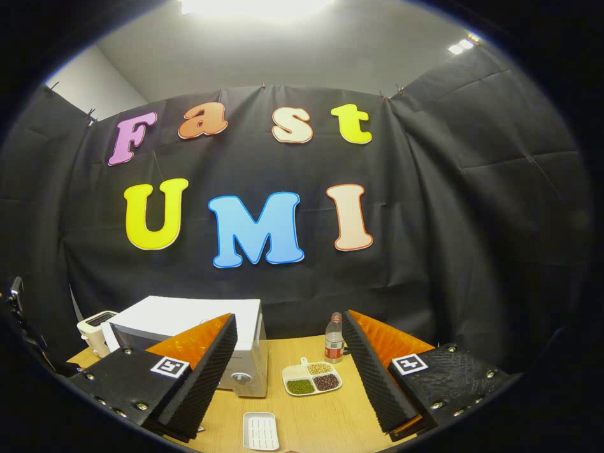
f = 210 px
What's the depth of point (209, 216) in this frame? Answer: 69.3 cm
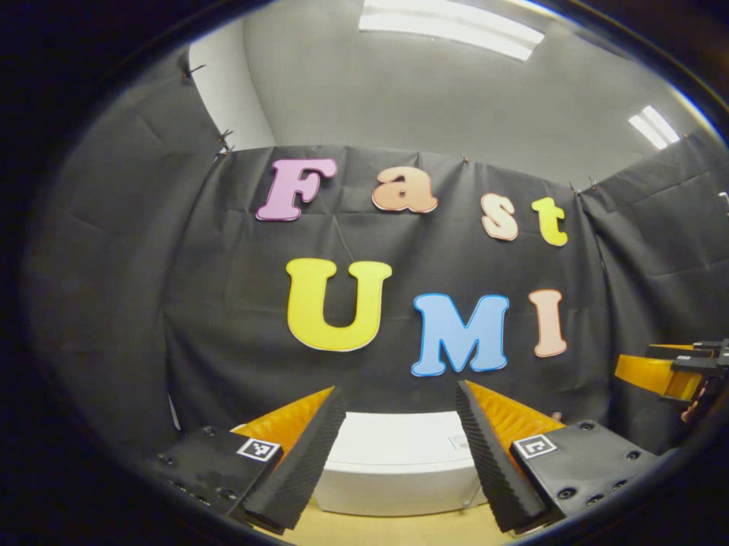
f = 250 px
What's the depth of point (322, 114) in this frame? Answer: 174.7 cm
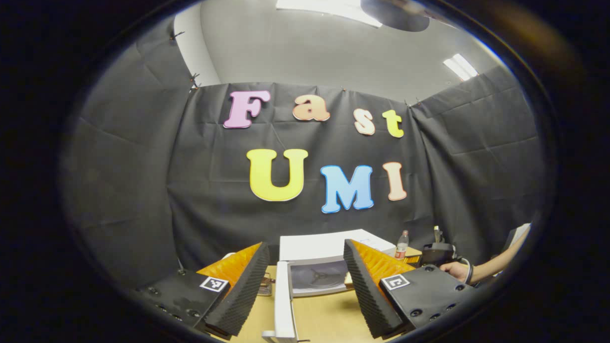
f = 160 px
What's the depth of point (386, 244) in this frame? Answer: 50.3 cm
